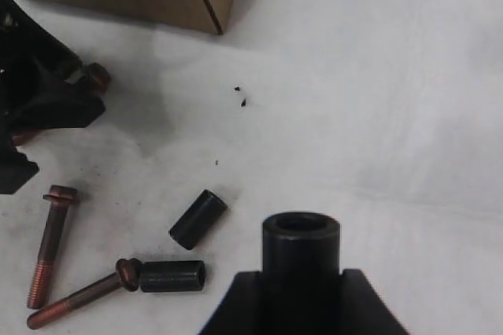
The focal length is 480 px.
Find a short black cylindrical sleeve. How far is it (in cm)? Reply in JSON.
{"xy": [301, 329], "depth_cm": 10.3}
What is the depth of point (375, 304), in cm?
9.7
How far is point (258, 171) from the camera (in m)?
0.300
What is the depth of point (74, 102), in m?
0.256
